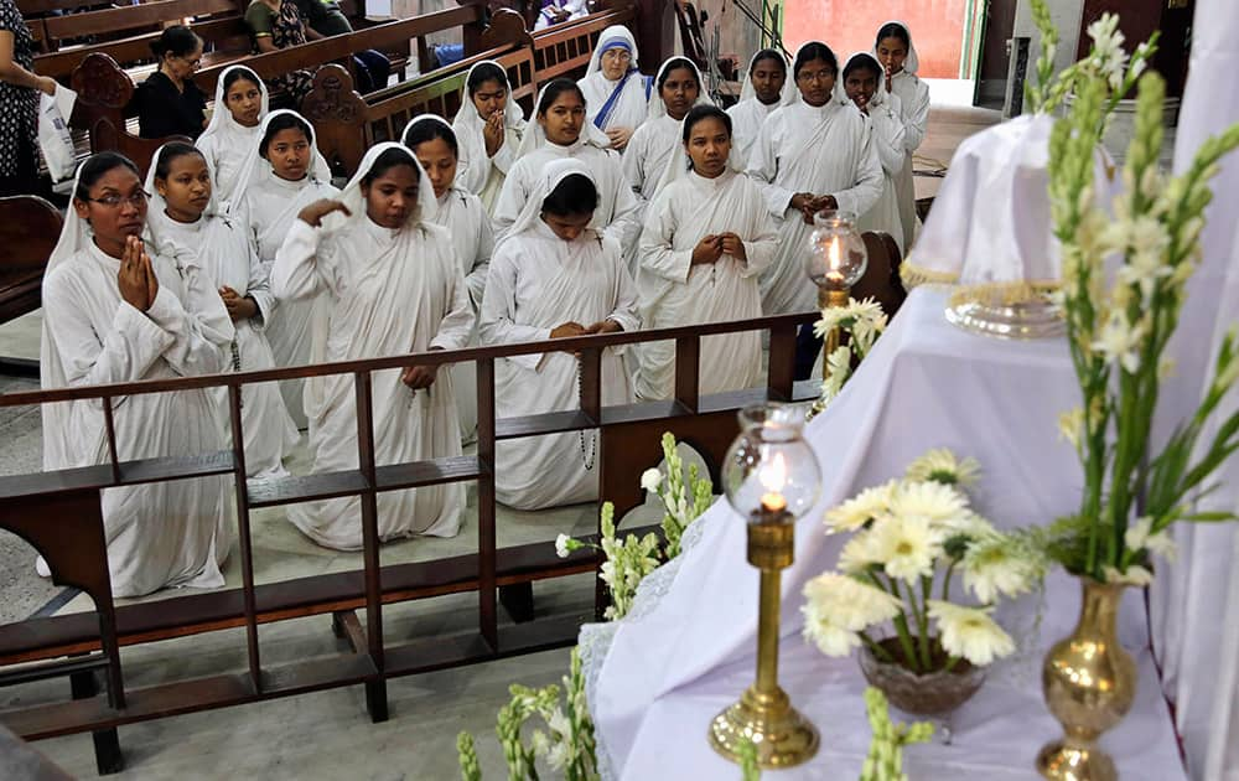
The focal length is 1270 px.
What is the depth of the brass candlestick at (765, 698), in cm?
172.7
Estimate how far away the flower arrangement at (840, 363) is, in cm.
239.3
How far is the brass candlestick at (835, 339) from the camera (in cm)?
248.8
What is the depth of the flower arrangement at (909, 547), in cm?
163.7
